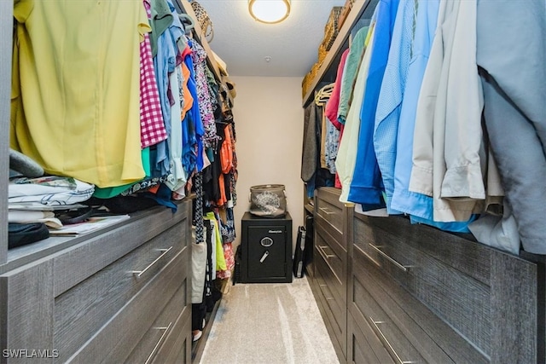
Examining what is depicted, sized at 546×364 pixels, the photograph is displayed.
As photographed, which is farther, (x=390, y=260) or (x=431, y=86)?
(x=390, y=260)

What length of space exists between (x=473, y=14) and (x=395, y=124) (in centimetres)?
26

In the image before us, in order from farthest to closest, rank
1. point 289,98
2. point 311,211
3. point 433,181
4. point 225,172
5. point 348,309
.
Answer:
point 289,98, point 311,211, point 225,172, point 348,309, point 433,181

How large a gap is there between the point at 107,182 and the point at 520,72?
0.90 meters

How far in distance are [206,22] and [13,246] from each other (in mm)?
1592

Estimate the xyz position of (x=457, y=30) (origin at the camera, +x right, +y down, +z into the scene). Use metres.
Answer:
(0.36, -0.30, 0.48)

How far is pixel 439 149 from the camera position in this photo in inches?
19.4

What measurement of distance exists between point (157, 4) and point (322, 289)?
1.97m

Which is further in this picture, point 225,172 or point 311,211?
point 311,211

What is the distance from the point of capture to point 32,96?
0.63 metres

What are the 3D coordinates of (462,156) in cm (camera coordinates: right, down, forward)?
(35, -5, 45)

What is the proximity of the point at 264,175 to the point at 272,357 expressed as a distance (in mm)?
1868

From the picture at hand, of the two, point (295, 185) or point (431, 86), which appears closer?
point (431, 86)

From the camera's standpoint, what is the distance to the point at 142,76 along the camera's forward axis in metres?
0.72

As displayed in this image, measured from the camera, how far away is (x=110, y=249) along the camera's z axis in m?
0.60

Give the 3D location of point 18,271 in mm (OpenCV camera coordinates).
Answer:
(-393, 138, 375)

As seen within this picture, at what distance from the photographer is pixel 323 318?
1.81m

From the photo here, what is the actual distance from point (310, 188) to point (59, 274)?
6.35 feet

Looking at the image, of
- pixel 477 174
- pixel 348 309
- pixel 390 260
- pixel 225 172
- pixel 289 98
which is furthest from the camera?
pixel 289 98

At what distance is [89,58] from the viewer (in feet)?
2.09

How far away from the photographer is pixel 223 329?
1.70 m

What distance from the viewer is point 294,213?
2963 millimetres

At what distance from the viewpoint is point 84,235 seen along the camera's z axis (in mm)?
535
